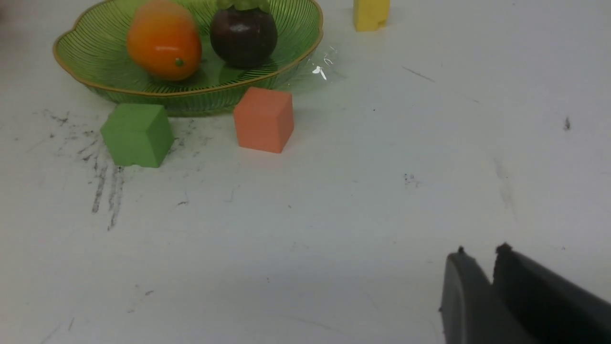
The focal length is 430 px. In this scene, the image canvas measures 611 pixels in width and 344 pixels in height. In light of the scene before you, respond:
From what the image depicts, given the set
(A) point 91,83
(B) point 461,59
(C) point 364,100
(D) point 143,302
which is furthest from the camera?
(B) point 461,59

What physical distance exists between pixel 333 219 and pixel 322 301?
2.44 inches

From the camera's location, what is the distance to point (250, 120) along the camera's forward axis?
0.33 meters

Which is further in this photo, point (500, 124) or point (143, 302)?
point (500, 124)

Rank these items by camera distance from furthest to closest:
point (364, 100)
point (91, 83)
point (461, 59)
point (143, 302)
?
1. point (461, 59)
2. point (364, 100)
3. point (91, 83)
4. point (143, 302)

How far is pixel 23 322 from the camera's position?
0.789 ft

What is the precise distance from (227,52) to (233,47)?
0.01 metres

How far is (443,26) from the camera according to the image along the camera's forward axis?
1.632ft

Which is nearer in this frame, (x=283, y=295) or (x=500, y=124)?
(x=283, y=295)

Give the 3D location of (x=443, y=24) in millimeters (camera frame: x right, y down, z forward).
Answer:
(148, -180, 502)

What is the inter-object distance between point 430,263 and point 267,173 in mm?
135

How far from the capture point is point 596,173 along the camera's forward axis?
12.53 inches

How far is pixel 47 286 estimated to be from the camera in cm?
25.8

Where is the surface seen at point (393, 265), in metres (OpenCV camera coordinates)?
(0.048, 0.052, 0.263)

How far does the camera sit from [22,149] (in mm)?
353

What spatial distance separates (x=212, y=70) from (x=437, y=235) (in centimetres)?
27.8

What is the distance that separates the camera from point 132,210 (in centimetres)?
30.1

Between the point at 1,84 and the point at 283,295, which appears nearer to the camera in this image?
the point at 283,295

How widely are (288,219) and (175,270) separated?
0.255ft

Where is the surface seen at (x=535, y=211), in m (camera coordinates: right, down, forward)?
(0.149, 0.021, 0.293)

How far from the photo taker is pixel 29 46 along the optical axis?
48.7 cm

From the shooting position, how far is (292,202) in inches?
11.94

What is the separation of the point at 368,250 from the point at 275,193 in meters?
0.08
